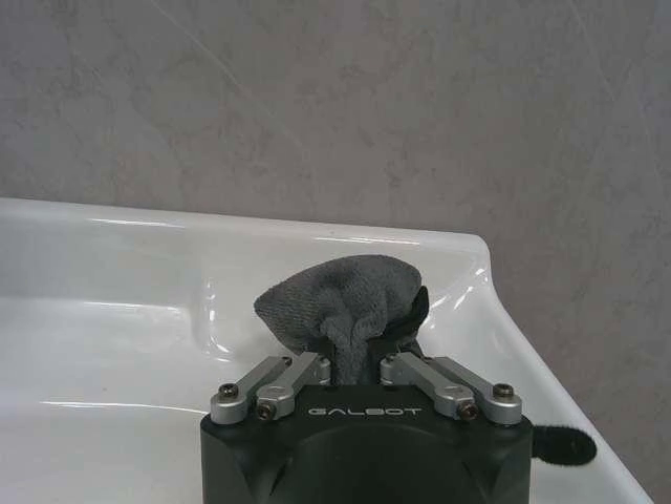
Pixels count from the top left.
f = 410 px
Operator: Say how far the spot at (141,48) is from the spot at (106,282). I need it in mm. Just the number.
Robot: 162
Operator: How much distance separates the camera from the spot at (43,468) in mm? Just the number.
Robot: 213
Operator: What's the camera's distance to the spot at (255,37) in mm? Just the number.
Robot: 259
Operator: Estimate the true distance between the spot at (255,37) and the spot at (558,44). I need it in mm. Just the number.
Robot: 206
Operator: Compare the spot at (141,48) with the spot at (106,282): which one is closer to the camera?
Robot: spot at (141,48)
Operator: Let me know the depth of the spot at (558,44). I need it in mm. Just the number.
Robot: 277
